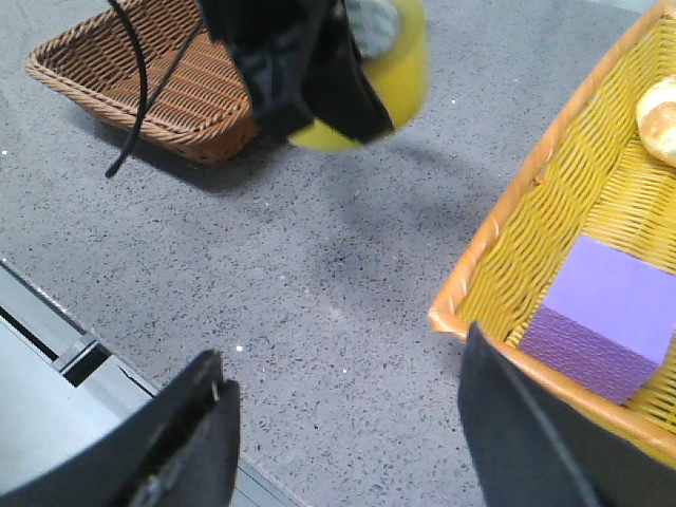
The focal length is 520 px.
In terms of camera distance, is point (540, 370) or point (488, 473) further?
point (540, 370)

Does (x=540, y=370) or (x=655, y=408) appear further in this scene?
(x=655, y=408)

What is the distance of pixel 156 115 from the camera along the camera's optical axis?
20.07 inches

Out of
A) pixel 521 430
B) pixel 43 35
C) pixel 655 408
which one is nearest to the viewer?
pixel 521 430

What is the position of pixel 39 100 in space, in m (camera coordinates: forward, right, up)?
(0.565, -0.317, 0.151)

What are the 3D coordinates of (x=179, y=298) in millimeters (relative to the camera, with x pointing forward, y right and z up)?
(380, -113, -42)

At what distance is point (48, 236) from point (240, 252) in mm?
165

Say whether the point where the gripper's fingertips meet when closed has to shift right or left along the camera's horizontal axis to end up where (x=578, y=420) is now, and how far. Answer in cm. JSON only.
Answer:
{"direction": "right", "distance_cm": 3.4}

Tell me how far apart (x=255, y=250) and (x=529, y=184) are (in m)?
0.21

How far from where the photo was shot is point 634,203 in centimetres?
39.8

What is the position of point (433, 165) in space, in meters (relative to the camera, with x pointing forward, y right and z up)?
(0.456, 0.087, 0.066)

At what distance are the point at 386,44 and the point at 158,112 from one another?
293 millimetres

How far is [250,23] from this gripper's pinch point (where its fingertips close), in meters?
0.18

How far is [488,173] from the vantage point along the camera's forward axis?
444 millimetres

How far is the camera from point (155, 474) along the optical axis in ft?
0.24

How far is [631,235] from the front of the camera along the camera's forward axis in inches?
14.93

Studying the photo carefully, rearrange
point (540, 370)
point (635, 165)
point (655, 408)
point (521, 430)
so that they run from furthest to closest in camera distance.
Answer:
point (635, 165), point (655, 408), point (540, 370), point (521, 430)

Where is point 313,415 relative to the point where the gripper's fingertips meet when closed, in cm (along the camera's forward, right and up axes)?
(19.9, -1.6, -7.4)

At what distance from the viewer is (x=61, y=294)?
390 millimetres

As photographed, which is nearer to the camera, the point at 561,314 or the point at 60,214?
the point at 561,314

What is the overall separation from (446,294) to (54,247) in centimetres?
31.9

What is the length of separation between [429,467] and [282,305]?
14.3cm

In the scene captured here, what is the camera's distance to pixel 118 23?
1.793 feet

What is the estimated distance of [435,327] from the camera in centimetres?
27.0

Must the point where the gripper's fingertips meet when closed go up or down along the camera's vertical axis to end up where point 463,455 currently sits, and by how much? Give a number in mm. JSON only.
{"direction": "down", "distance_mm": 89}

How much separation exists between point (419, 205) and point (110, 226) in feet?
0.84

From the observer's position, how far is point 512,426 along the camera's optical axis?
0.277 ft
